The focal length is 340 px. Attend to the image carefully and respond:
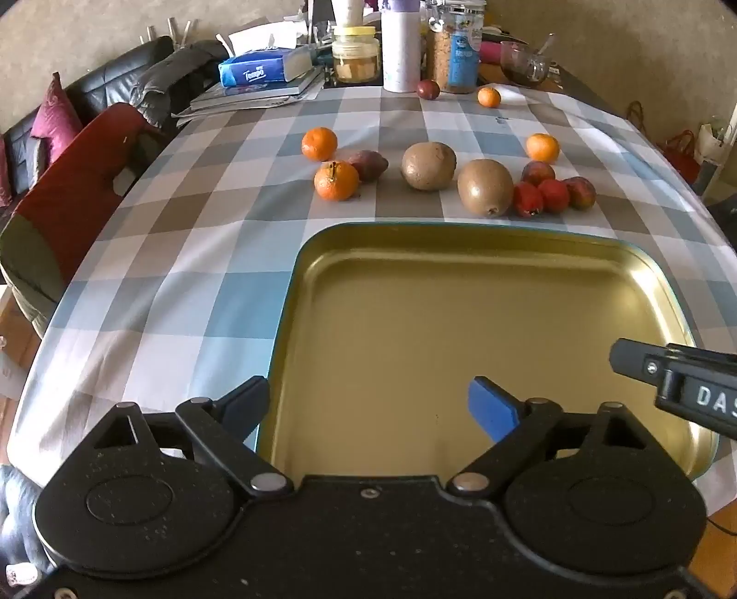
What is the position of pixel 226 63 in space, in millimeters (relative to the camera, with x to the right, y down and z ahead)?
(-287, -469, 517)

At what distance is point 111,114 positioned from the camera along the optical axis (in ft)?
1.400

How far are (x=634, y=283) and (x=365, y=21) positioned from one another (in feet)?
2.295

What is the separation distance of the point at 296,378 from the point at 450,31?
541 millimetres

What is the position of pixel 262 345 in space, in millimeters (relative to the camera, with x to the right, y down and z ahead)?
(-78, 32, 235)

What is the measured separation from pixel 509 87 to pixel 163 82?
76.1cm

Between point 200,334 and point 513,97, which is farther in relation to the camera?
point 513,97

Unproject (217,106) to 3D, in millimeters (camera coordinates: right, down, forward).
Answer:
(-291, -365, 526)

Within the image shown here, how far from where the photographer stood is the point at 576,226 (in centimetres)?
29.8

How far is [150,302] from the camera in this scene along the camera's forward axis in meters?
0.263

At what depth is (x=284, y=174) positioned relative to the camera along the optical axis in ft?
1.189

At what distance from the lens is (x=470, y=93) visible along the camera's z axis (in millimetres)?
506

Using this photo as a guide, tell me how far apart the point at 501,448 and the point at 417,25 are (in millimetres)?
586

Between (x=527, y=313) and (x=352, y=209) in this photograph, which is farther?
(x=352, y=209)

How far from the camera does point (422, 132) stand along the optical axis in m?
0.414

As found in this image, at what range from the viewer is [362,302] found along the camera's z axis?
0.817 feet

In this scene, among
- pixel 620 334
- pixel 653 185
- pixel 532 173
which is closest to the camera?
pixel 620 334

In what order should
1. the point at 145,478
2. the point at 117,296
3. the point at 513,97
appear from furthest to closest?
the point at 513,97
the point at 117,296
the point at 145,478

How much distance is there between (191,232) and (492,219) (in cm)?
29.9

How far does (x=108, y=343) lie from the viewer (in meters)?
0.238

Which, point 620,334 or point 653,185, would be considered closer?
point 620,334

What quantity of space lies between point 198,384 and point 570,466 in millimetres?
230

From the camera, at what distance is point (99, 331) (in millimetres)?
246
